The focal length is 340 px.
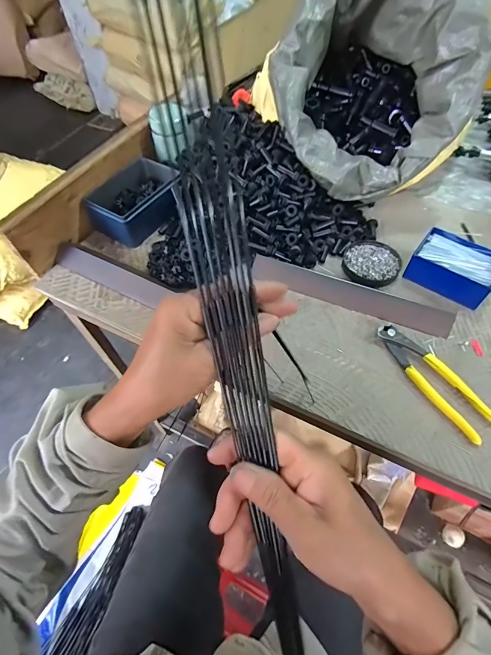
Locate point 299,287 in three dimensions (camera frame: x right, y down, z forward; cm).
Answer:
(8.0, -5.9, 51.1)

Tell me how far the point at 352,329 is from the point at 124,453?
1.101 feet

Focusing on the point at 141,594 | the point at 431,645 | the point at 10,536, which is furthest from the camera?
the point at 141,594

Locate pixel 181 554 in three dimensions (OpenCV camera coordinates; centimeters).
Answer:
(-9.8, 34.6, 52.6)

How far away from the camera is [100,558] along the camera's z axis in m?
1.01

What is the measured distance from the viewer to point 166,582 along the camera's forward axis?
0.51 metres

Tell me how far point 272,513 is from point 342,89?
2.396 ft

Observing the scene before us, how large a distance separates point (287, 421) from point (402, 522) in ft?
1.51

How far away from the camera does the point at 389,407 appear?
40.8cm

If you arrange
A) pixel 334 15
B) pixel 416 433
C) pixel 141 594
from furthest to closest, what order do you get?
pixel 334 15 → pixel 141 594 → pixel 416 433

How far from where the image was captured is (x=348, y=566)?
19.0 centimetres

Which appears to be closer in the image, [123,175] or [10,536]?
[10,536]

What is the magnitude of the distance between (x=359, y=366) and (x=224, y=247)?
0.893 ft

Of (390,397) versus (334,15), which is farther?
(334,15)

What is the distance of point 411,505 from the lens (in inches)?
42.05

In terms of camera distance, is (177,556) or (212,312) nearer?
(212,312)

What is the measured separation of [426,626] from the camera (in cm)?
19.5

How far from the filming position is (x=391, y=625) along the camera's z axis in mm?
192

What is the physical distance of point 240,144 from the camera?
23.14 inches

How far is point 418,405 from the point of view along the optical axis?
1.334 ft

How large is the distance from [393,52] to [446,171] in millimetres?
239

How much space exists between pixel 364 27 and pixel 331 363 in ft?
2.05

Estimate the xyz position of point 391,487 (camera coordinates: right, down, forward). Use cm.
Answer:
(43.3, 47.4, 102.3)
